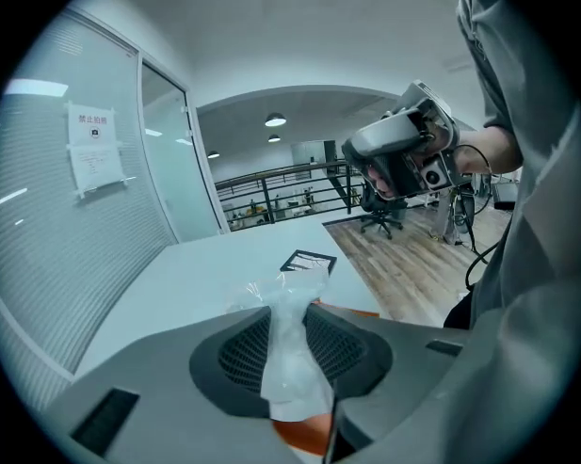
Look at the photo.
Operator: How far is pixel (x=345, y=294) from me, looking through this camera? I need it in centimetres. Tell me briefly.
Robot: The camera sees pixel (x=345, y=294) at a depth of 33.2 centimetres.
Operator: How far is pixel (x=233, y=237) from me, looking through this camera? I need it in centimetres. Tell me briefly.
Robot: The camera sees pixel (x=233, y=237) at a depth of 74.2 centimetres.
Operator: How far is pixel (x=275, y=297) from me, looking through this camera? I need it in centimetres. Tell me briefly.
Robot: The camera sees pixel (x=275, y=297) at a depth of 10.9 centimetres.
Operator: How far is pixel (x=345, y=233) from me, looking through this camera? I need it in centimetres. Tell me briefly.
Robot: The camera sees pixel (x=345, y=233) at a depth of 197.9 centimetres.
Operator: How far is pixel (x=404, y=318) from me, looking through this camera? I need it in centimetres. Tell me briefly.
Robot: The camera sees pixel (x=404, y=318) at a depth of 78.6 centimetres.
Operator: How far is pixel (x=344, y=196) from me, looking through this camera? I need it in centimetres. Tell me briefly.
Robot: The camera sees pixel (x=344, y=196) at a depth of 242.9 centimetres.
